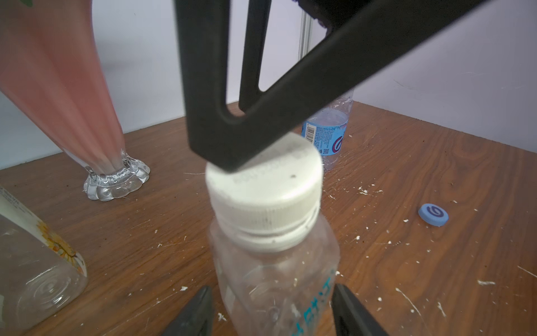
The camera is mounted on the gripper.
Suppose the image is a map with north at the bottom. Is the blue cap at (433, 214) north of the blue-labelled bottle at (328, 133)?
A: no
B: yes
B: yes
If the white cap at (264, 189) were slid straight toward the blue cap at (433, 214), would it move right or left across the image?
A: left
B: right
B: right
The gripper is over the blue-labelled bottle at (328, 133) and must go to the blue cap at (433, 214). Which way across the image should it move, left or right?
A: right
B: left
A: right
